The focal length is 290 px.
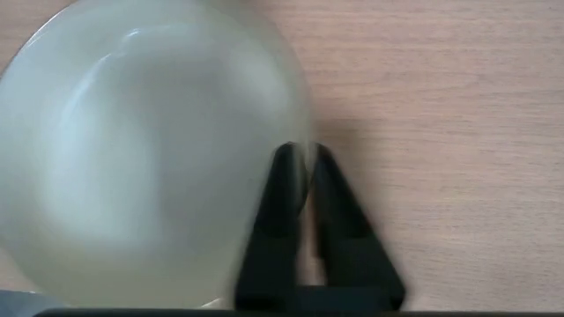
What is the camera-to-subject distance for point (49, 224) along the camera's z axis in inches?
5.67

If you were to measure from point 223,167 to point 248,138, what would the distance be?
0.064 feet

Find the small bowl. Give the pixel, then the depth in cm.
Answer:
(151, 151), 14.9 cm

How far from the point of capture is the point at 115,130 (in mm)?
150

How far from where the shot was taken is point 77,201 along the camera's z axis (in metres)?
0.149

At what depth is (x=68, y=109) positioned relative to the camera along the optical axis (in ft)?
0.486

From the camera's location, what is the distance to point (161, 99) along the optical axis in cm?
14.6

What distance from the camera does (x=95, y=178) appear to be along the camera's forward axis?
15.1 cm

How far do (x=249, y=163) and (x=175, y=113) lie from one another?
4.6cm

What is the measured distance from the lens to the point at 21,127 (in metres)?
0.142

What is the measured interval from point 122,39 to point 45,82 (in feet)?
0.145

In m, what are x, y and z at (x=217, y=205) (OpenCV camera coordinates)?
(-0.032, 0.024, 0.147)

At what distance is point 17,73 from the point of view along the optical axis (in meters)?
0.138

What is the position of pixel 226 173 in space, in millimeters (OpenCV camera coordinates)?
(-27, 8, 146)

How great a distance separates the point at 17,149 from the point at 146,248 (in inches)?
3.14
